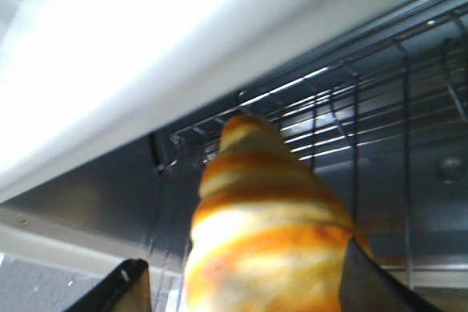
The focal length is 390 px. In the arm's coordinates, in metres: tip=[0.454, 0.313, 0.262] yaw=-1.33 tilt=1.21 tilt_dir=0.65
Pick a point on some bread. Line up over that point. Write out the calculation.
Bread: pixel (269, 267)
Where the gripper would land: (273, 296)
Error right in the image ≈ 0.002 m
Error up in the image ≈ 0.008 m
Image right, in the arm's axes = (cos(yaw), sin(yaw)) = (cos(-1.33), sin(-1.33)) = (0.238, -0.971)
Image up, in the arm's axes = (-sin(yaw), cos(yaw)) = (0.971, 0.238)
Move = error right × image right + error up × image up = 0.002 × (0.238, -0.971) + 0.008 × (0.971, 0.238) = (0.008, 0.000) m
Goal = tip + move = (0.454, 0.313) + (0.008, 0.000) = (0.462, 0.313) m
Length of the move = √(0.008² + 0.000²) = 0.008 m
Lined up already (within 0.02 m)? 0.008 < 0.02, so yes
